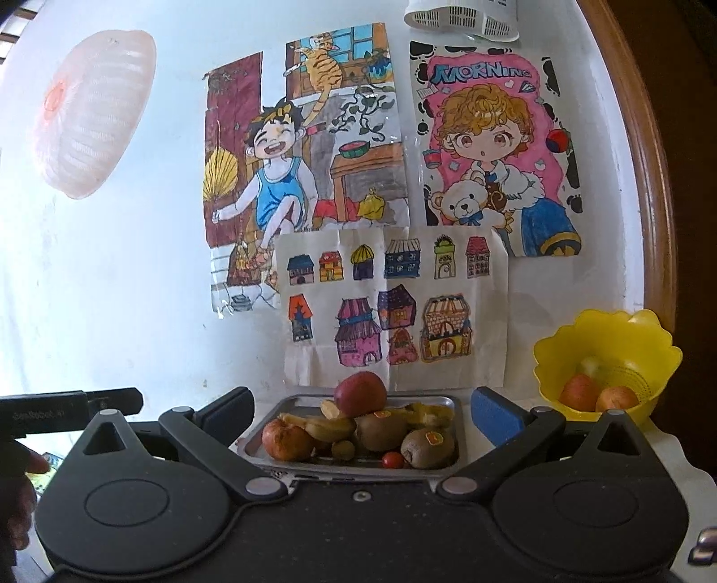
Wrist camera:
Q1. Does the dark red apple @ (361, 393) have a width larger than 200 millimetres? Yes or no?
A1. No

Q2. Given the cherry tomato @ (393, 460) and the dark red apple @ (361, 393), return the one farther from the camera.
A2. dark red apple

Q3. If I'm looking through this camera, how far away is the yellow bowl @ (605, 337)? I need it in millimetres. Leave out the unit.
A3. 429

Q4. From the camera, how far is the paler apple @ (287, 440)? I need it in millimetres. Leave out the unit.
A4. 390

